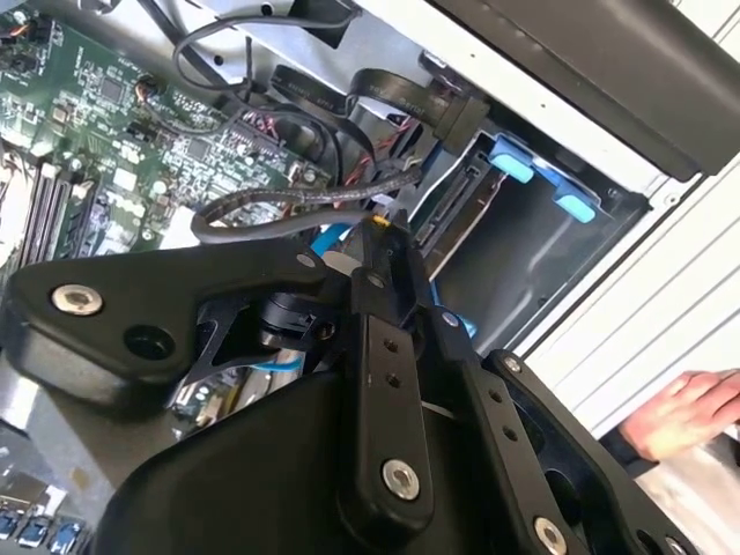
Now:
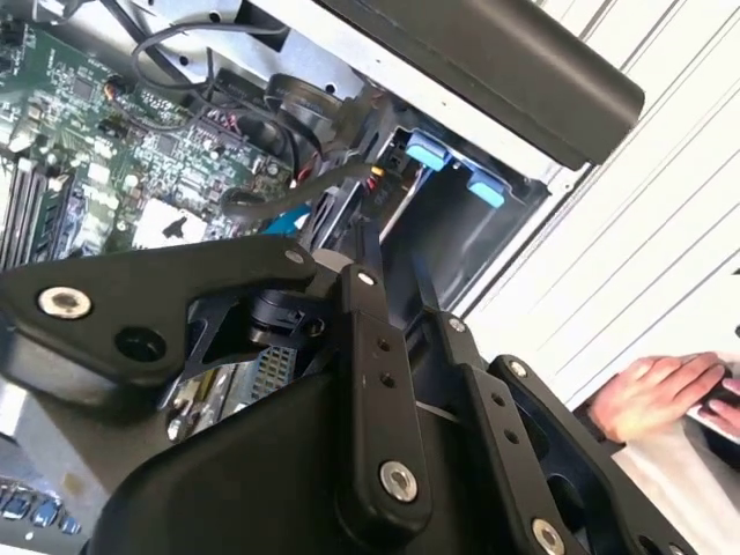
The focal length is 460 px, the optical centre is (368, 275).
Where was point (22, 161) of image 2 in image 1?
[45, 166]
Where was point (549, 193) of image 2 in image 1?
[650, 207]
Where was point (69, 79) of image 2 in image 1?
[98, 79]
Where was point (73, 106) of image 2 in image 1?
[100, 109]
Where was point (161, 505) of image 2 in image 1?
on the gripper
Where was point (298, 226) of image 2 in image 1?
[342, 239]
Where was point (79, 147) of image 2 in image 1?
[105, 151]
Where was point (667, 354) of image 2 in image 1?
[705, 370]
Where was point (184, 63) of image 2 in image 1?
[219, 62]
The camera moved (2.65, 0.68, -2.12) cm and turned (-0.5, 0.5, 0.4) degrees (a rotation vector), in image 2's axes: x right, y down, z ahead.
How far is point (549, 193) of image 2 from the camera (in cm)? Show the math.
Match in image 1: (650, 207)
Lens distortion: small
With the camera's turn undone = (650, 207) rotated by (0.5, -0.5, -0.4) degrees = (644, 201)
Parallax in x = 644 - 549 = 95 px
Pixels from centre = 644 - 368 = 276 px
Depth = (focal length * move right - pixels from centre * move ahead) / parallax = (460 * 2.65 - 276 * (-2.12)) / 95 = (1219 - (-585.12)) / 95 = 1804.12 / 95 = 19.0 cm
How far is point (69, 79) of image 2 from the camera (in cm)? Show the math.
Match in image 1: (98, 79)
Lens distortion: small
With the camera's turn undone = (98, 79) rotated by (0.5, -0.5, -0.4) degrees = (90, 75)
Parallax in x = 90 - 69 = 21 px
Pixels from centre = 90 - 368 = -278 px
Depth = (focal length * move right - pixels from centre * move ahead) / parallax = (460 * 2.65 - (-278) * (-2.12)) / 21 = (1219 - 589.36) / 21 = 629.64 / 21 = 30.0 cm
